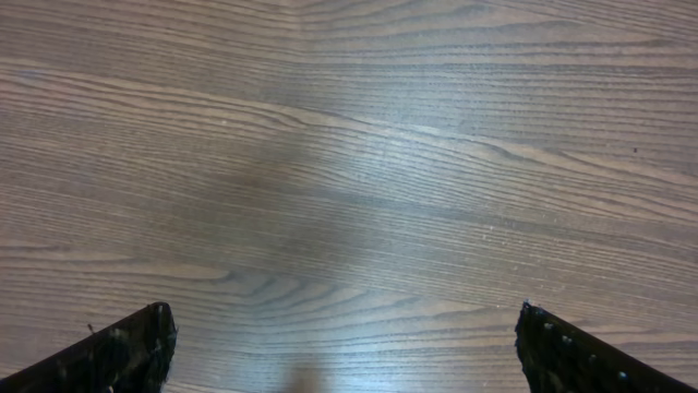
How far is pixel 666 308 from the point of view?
0.360m

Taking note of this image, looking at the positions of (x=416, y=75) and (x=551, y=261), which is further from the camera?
(x=551, y=261)

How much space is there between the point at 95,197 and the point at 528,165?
411 mm

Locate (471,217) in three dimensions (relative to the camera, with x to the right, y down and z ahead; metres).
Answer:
(0.118, 0.020, 0.343)

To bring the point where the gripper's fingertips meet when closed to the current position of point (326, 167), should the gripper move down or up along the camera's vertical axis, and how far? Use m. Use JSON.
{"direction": "up", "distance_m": 0.061}

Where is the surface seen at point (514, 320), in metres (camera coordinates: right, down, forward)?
(0.165, 0.124, 0.355)

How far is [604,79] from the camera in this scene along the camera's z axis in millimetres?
336

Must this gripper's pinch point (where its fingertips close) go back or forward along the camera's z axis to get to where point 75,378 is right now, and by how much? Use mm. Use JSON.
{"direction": "back", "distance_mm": 33}

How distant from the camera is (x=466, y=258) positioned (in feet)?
1.137

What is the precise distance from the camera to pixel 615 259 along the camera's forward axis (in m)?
0.353

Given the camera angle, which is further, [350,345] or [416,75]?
[350,345]

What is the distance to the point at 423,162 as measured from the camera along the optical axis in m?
0.336

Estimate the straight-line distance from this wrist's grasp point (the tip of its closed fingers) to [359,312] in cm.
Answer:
26.5

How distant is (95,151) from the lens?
0.325 meters

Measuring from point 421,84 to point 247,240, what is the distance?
0.220 meters

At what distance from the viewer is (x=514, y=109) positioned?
335 mm

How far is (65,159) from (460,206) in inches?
14.66

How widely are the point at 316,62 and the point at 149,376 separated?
0.292m

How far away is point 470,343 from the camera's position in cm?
35.5

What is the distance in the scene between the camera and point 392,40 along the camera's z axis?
1.066 ft

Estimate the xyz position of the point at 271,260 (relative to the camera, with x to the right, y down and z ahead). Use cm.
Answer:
(-7.6, 6.1, 34.0)

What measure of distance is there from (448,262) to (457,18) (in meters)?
0.230

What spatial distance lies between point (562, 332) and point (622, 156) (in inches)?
13.90

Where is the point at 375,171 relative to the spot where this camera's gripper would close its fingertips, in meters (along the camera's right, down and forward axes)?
(0.025, -0.057, 0.240)
